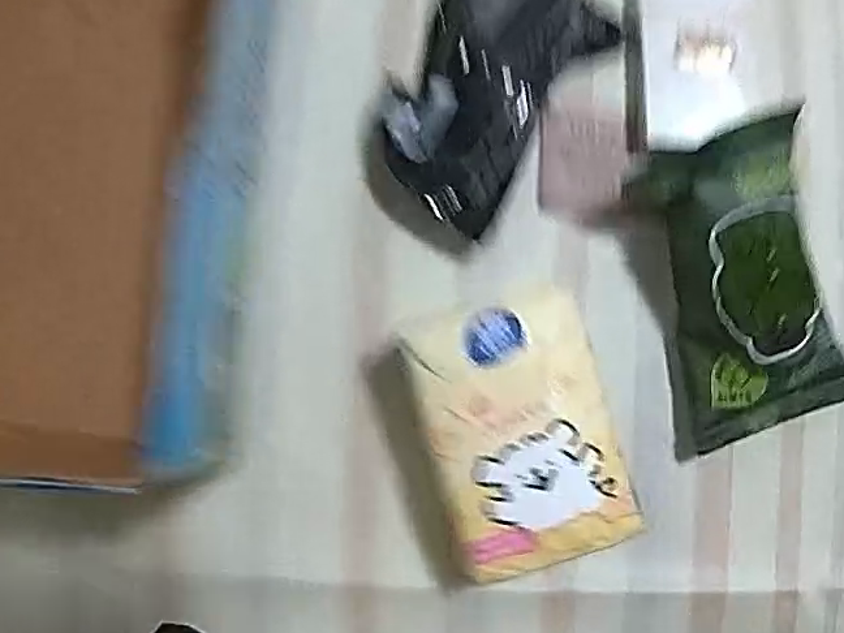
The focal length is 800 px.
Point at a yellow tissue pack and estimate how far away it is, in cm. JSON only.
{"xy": [520, 430], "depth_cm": 26.4}
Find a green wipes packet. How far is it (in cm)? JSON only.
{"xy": [748, 280], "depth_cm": 27.9}
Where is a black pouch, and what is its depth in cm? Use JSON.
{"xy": [481, 98], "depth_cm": 28.4}
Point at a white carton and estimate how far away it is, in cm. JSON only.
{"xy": [689, 20], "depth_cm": 31.9}
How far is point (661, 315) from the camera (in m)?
0.32
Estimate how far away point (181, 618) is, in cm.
28.7
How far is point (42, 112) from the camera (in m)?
0.27
